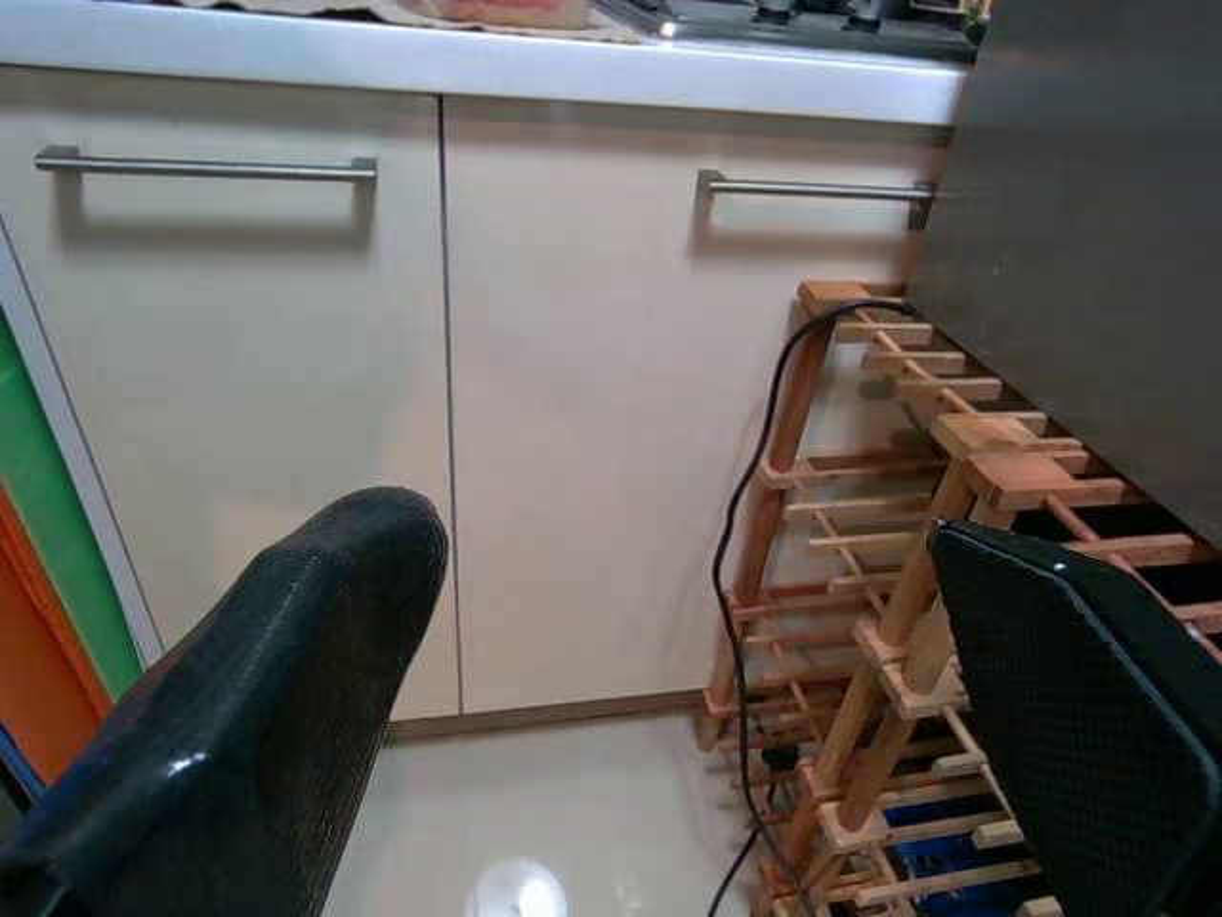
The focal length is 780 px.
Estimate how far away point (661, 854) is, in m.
0.868
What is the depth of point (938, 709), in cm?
53.9
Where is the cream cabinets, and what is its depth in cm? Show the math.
Pixel: (249, 381)
Edges: (56, 357), (444, 345)
Size in pixels = √((444 - 56)² + (357 - 345)²) = 388 px
Physical size ≈ 28.2 cm
Distance = focal length · physical size / size in pixels = 780 · 28.2 / 388 = 56.7 cm
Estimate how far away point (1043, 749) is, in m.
0.078
